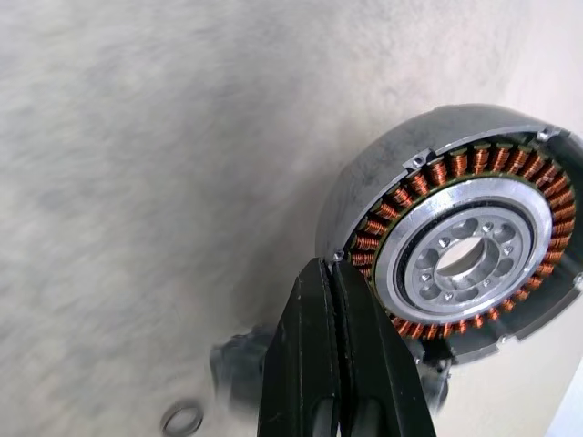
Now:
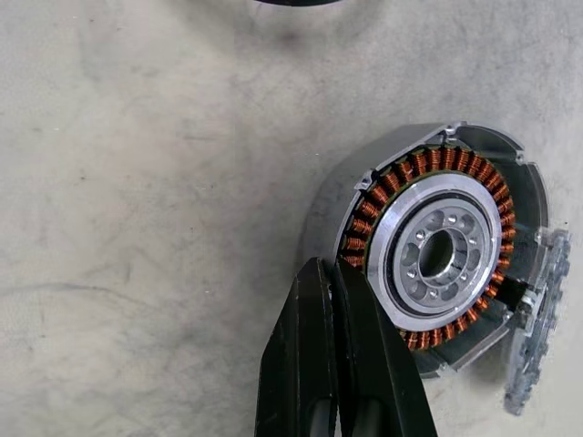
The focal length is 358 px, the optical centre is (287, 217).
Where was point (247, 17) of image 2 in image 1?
out of view
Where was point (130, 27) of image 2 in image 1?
out of view
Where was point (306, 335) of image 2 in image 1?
on the gripper
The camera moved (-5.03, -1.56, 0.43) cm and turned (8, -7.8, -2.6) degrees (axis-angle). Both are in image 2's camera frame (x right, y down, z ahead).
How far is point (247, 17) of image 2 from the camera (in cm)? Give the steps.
Match in image 1: out of view, so can't triangulate
Depth by eye ~ 9.5 cm
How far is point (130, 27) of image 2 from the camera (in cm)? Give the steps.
Match in image 1: out of view, so can't triangulate
Depth by eye ~ 8.4 cm
